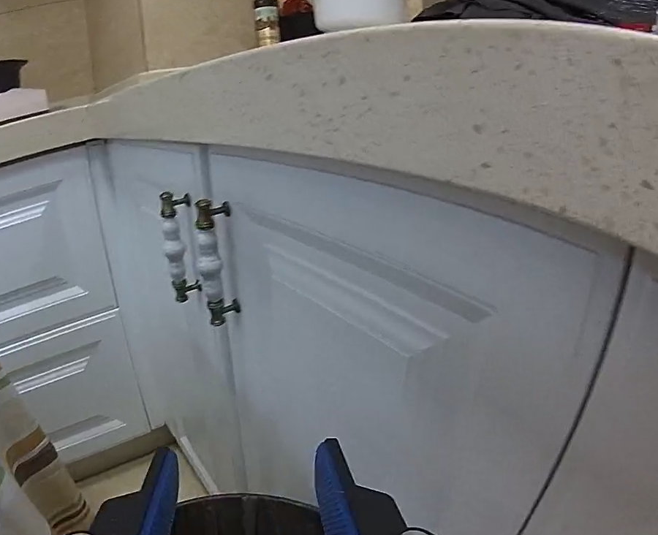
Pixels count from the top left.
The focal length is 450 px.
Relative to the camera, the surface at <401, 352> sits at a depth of twenty-five centimetres.
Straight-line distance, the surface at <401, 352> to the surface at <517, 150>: fifteen centimetres.
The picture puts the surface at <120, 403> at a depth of eighty-two centimetres.
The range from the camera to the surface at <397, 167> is eighteen centimetres.
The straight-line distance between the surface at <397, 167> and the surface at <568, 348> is ten centimetres.
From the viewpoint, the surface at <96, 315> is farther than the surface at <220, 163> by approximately thirty-eight centimetres.
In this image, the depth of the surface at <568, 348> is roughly sixteen centimetres.
